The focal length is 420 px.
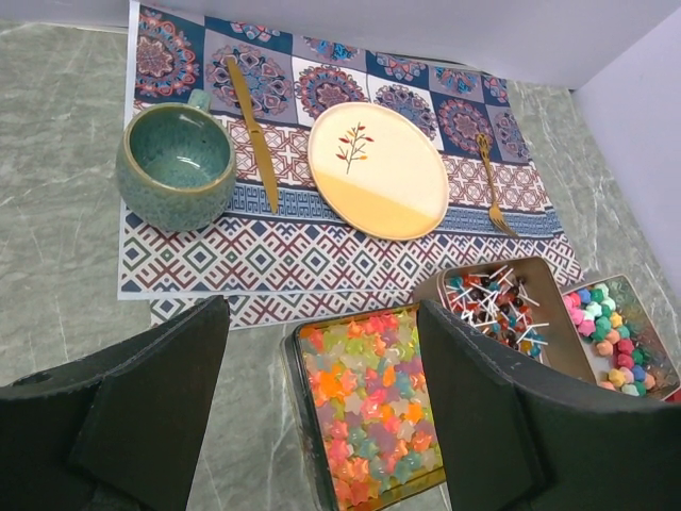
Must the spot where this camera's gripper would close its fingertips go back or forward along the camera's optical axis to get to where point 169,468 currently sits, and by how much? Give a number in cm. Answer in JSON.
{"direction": "back", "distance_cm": 4.9}

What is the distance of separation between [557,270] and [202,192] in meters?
0.523

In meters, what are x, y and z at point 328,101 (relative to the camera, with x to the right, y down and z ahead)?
(-0.015, -0.213, 0.566)

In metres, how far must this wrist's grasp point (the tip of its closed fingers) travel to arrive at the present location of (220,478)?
0.283

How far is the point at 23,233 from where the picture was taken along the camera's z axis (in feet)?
1.190

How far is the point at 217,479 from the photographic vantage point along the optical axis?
0.353 m

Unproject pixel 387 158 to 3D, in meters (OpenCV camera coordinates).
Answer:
(0.066, -0.135, 0.560)

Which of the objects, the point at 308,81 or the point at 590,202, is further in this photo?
the point at 590,202

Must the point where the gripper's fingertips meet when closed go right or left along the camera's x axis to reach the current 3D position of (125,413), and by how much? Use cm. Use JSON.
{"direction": "left", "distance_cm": 3.5}

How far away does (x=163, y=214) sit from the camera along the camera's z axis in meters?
0.364

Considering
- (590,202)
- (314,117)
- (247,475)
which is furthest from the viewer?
(590,202)

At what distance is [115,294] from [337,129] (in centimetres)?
33.1

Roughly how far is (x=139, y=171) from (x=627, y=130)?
0.886m

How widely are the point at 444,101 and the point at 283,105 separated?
0.283m

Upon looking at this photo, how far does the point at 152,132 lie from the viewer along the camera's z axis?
0.395 m

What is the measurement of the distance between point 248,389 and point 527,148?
60.9 centimetres

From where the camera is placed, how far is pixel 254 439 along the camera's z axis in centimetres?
37.6

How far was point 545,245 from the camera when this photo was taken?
63.6 centimetres

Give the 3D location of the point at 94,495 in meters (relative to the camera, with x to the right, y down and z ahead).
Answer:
(-0.044, 0.043, 0.074)

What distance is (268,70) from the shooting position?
0.542 meters

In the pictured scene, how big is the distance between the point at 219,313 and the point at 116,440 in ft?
0.212

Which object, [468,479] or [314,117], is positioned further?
[314,117]

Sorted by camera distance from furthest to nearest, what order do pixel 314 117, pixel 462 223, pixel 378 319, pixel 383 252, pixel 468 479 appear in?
pixel 462 223, pixel 314 117, pixel 383 252, pixel 378 319, pixel 468 479

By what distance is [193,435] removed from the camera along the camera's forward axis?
0.115 metres

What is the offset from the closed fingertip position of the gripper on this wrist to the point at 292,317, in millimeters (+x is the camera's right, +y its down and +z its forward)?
(-43, 44, 283)

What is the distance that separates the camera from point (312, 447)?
1.206ft

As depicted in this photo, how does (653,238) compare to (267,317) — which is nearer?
(267,317)
